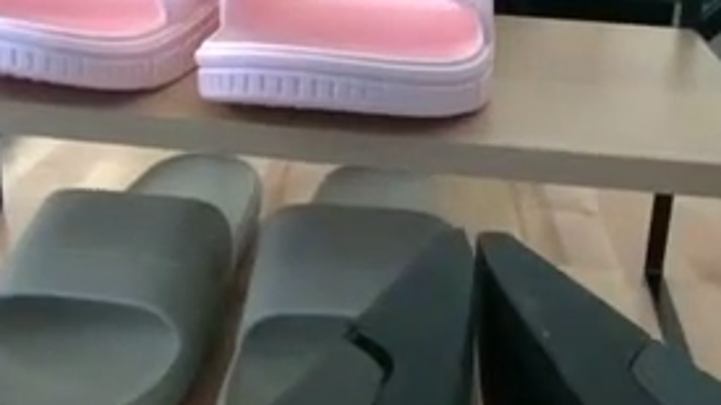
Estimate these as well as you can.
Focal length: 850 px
1. Relative to the camera, is point (296, 121) nearer than point (199, 278)?
Yes
2. What's the z-distance of point (254, 369) from the camera in mm? A rough figure will do. Spell it out.
Three hundred forty millimetres
3. Which lies at the greater depth: point (408, 129) or point (181, 354)?
Point (181, 354)
4. Find the depth of point (320, 48). Use mm. A rough figure will do. Spell it out.
Two hundred ninety-six millimetres
